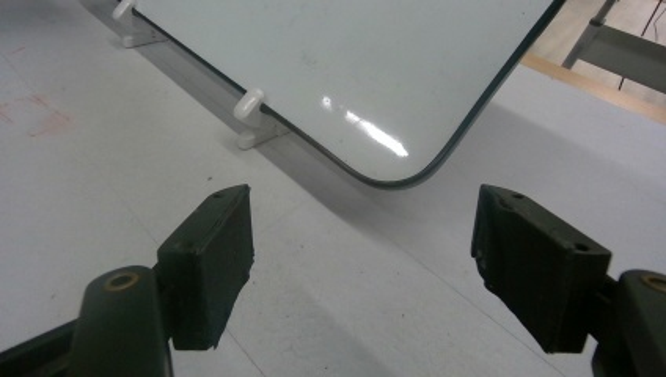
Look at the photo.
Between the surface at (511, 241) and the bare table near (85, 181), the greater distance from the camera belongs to the bare table near (85, 181).
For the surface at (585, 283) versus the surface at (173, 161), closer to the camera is the surface at (585, 283).
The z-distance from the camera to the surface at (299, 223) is 19.1 cm.
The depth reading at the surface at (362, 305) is 16.2 cm.
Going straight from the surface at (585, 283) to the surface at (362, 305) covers 10.8 cm.
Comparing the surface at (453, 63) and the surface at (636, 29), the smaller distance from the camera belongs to the surface at (453, 63).
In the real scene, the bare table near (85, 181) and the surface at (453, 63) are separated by 21.0 cm, point to point.
